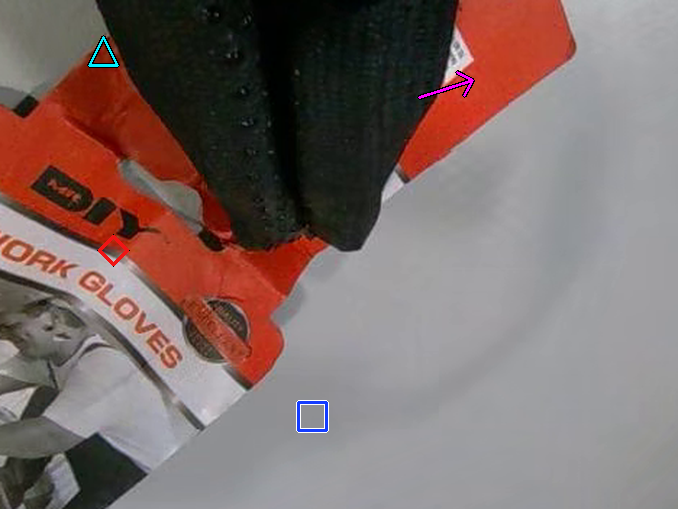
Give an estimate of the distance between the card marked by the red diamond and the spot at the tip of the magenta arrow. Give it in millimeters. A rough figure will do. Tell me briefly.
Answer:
70 millimeters or so.
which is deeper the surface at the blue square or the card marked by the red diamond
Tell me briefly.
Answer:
The surface at the blue square is deeper.
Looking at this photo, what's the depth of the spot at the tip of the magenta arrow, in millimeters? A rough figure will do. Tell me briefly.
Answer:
Somewhere near 104 millimeters.
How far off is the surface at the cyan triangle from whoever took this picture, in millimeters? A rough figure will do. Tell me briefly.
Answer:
Estimated at 86 millimeters.
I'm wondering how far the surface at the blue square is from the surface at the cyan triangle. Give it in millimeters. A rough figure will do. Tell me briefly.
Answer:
Straight line: 92 millimeters.
